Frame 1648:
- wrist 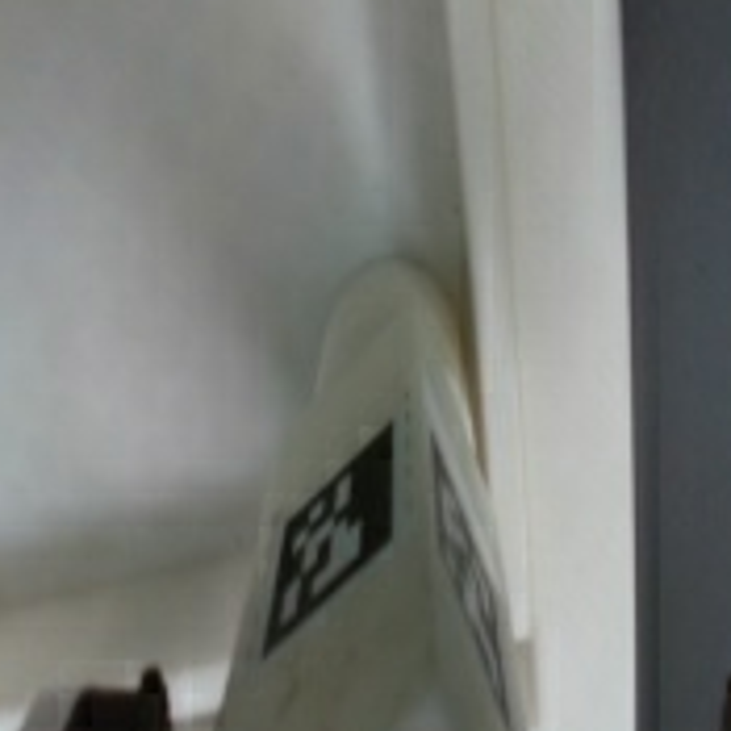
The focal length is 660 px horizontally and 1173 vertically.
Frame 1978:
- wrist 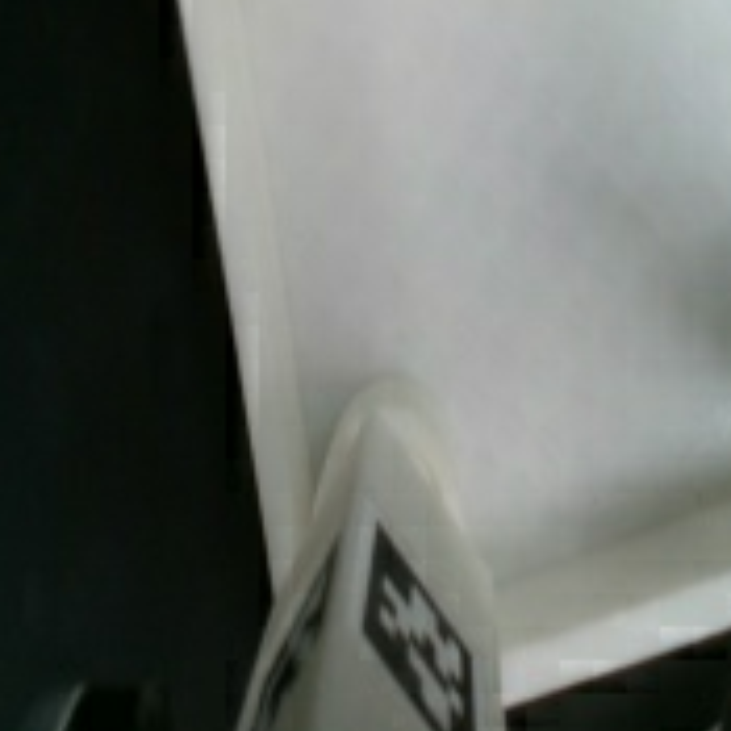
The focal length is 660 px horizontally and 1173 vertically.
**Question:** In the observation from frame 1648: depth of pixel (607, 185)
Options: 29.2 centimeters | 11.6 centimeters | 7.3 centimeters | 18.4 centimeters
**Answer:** 11.6 centimeters

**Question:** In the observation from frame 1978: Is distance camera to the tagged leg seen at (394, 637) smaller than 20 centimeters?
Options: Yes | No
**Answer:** Yes

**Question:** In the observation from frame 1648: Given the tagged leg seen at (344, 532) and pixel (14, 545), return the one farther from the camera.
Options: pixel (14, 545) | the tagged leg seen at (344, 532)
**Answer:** pixel (14, 545)

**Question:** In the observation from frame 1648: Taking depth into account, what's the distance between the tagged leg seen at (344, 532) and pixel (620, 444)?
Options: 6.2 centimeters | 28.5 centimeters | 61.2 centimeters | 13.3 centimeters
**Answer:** 6.2 centimeters

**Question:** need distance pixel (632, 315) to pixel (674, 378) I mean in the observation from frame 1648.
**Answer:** 1.4 centimeters.

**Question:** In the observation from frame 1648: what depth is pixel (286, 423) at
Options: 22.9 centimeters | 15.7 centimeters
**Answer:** 15.7 centimeters

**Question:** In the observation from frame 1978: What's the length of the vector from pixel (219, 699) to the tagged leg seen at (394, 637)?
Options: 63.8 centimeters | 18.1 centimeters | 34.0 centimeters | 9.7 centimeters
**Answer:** 9.7 centimeters

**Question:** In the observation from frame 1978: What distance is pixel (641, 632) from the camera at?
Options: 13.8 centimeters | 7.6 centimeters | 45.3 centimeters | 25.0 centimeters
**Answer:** 13.8 centimeters

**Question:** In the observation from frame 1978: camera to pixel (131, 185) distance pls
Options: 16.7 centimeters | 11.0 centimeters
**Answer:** 16.7 centimeters

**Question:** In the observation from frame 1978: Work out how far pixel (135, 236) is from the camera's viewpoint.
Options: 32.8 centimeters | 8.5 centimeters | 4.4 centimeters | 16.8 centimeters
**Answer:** 16.8 centimeters

